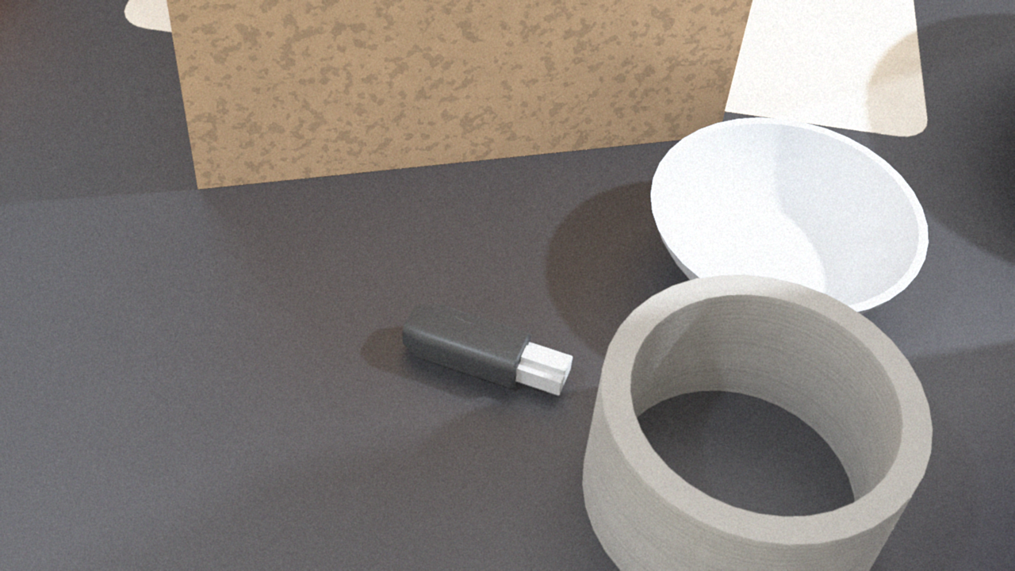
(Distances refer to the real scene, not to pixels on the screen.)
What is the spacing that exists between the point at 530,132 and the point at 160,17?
169 millimetres

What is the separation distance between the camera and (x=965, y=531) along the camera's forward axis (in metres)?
0.383

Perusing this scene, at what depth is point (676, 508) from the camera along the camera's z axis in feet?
1.072

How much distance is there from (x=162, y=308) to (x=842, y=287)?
0.232 m

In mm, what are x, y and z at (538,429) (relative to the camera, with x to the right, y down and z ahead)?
(10, 45, 398)

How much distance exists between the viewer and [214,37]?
41.0cm

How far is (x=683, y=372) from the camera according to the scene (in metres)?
0.401

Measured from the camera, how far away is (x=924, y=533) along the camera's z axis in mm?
382

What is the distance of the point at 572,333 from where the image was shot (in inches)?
16.71

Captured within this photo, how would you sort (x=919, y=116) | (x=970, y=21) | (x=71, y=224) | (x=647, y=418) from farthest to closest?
(x=970, y=21) → (x=919, y=116) → (x=71, y=224) → (x=647, y=418)

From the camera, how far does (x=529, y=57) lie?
1.458ft

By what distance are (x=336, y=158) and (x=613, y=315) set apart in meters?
0.117

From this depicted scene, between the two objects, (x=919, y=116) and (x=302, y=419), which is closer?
(x=302, y=419)

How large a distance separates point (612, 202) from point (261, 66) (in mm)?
136

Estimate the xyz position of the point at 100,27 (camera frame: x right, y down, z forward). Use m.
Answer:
(-0.166, -0.105, 0.515)

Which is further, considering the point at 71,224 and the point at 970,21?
the point at 970,21

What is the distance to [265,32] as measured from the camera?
412 mm
